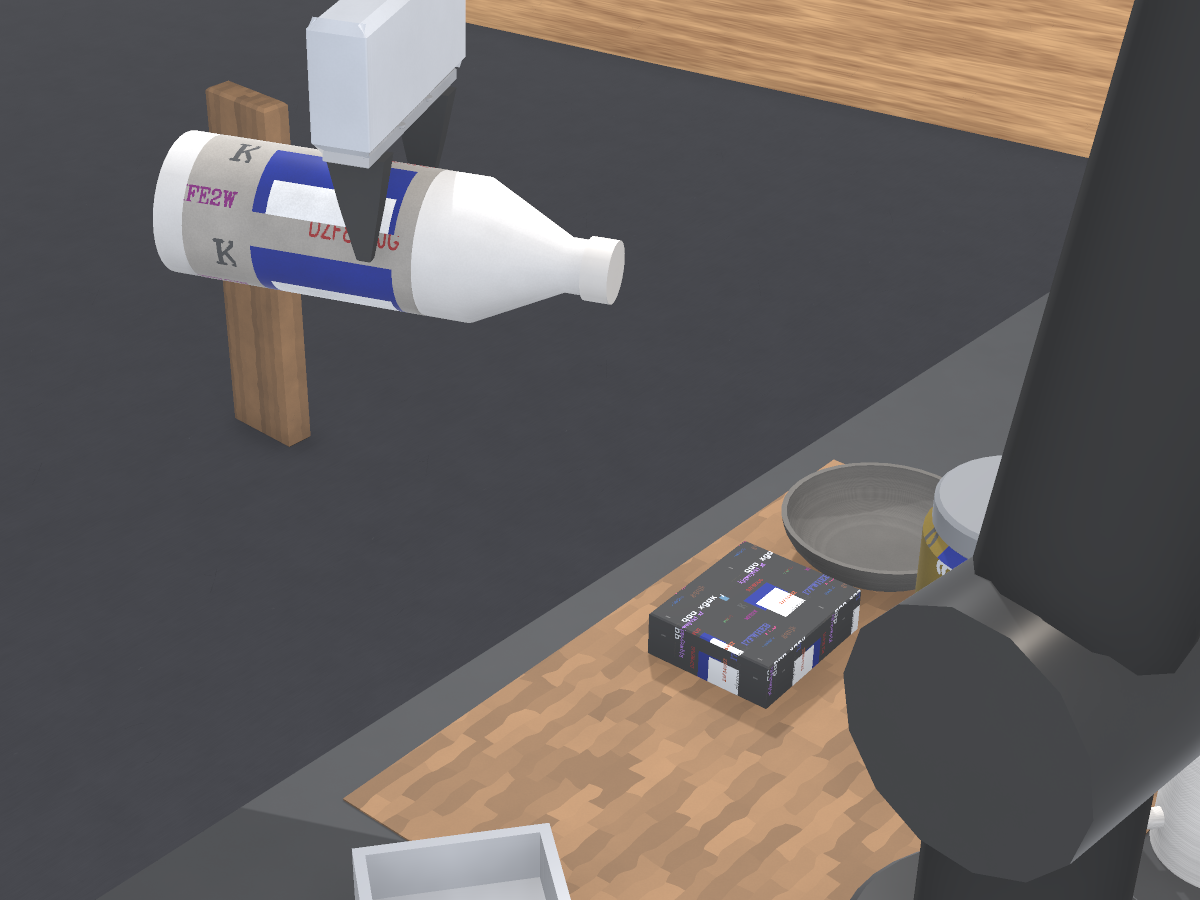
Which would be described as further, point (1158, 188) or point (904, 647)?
point (904, 647)

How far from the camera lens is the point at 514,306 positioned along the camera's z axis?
942 millimetres

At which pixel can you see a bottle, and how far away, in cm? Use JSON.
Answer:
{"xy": [421, 242], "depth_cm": 92.0}

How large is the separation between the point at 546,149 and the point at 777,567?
2.60m

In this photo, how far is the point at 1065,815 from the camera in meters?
0.69

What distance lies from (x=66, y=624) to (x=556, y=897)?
63.92 inches

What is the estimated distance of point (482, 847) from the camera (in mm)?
892

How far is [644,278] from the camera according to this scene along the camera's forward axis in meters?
3.17

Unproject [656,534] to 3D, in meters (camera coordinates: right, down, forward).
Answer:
(0.071, 0.107, 2.551)

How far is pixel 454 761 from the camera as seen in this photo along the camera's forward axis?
0.98 metres

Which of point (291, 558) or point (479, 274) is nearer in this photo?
point (479, 274)

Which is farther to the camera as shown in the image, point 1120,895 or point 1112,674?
point 1120,895

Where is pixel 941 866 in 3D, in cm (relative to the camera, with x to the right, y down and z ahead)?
(13.2, 16.1, 78.0)

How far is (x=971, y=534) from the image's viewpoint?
34.68 inches

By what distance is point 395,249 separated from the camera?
36.36 inches

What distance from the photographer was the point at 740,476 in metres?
2.67

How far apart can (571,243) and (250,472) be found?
1792 millimetres

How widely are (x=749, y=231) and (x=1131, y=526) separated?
269.0 cm
